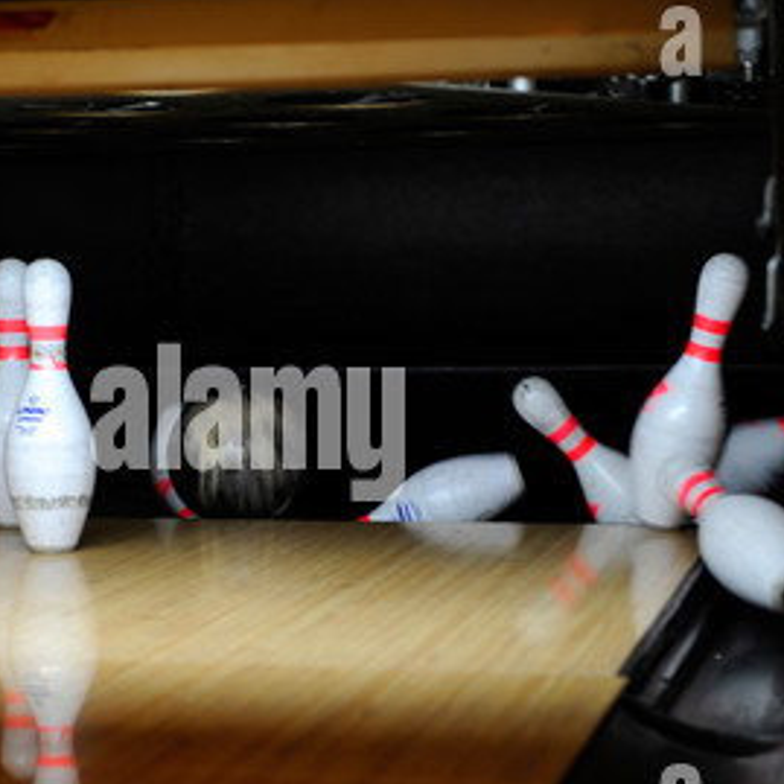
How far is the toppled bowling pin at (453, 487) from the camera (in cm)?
327.5
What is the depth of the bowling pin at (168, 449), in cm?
336.7
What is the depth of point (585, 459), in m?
3.145
